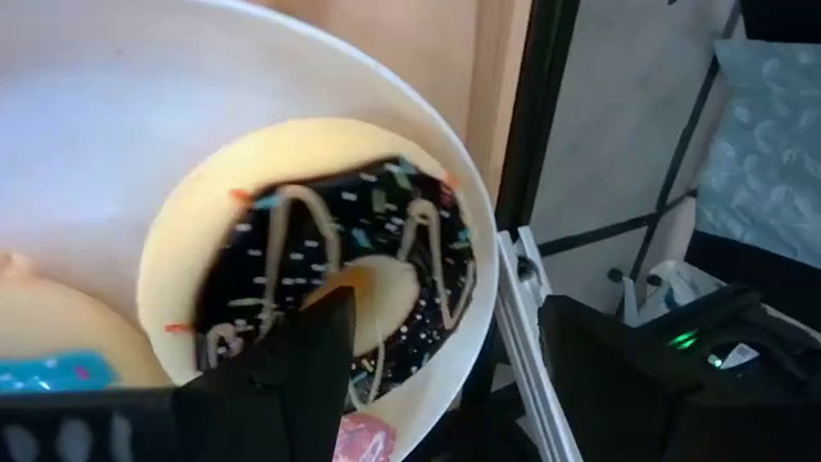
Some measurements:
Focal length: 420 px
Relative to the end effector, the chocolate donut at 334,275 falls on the left.
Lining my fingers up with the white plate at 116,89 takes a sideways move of 2.7in left.
